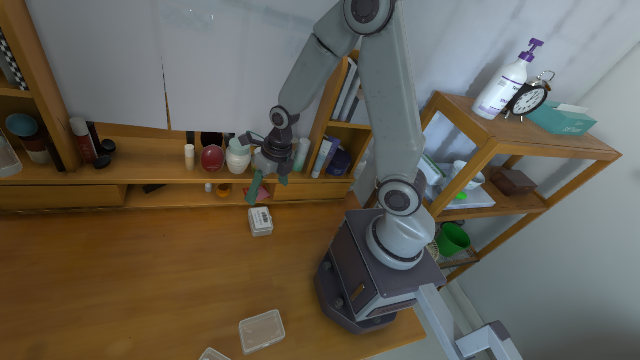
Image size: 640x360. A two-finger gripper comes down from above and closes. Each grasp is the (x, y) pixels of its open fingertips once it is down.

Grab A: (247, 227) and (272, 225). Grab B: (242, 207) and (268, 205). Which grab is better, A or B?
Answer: A

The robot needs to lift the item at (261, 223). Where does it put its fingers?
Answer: [[245, 223], [272, 220]]

